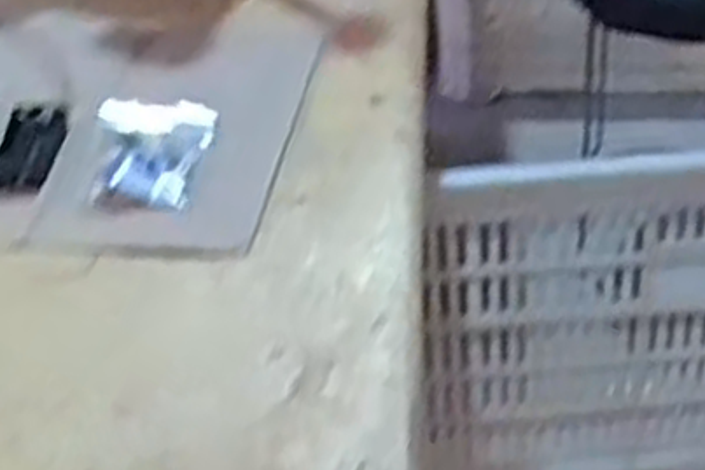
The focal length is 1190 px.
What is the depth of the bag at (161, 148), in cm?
60.3
